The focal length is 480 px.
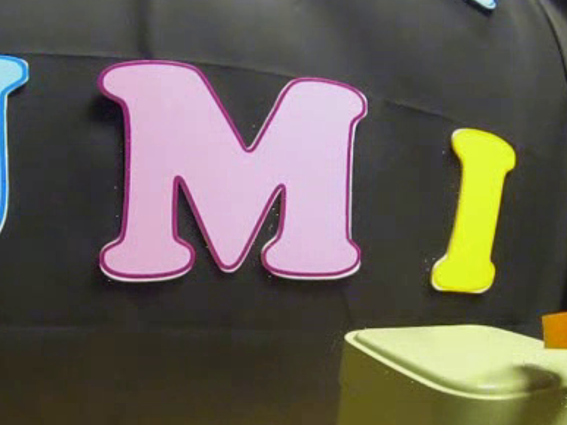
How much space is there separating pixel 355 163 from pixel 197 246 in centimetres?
26.4

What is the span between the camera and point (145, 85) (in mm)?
560

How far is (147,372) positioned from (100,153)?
333 millimetres

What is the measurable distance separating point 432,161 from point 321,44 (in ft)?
0.806

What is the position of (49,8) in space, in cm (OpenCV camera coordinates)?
(-26.2, -32.8, 52.0)

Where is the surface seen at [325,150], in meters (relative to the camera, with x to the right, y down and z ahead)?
(0.063, -0.098, 0.651)

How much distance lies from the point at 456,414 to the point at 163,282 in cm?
41.3

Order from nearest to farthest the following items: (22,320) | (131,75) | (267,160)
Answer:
(22,320), (131,75), (267,160)

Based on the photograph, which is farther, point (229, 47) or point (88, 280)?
point (229, 47)

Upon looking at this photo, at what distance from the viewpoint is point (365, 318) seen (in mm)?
656

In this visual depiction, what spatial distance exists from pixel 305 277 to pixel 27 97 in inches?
17.45

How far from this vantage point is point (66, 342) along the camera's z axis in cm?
51.7

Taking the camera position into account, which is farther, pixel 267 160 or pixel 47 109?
pixel 267 160

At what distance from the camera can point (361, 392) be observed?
1.201 ft

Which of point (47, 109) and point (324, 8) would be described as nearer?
point (47, 109)

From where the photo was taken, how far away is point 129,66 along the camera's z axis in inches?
21.79

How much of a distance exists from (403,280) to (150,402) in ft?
1.381

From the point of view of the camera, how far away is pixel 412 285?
0.690m

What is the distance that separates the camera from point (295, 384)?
25.63 inches

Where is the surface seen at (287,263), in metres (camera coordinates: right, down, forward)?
(0.006, 0.075, 0.627)

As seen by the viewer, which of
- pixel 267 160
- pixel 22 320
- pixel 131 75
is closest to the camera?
pixel 22 320

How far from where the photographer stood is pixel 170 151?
57.1 cm

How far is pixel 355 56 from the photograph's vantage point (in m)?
0.664
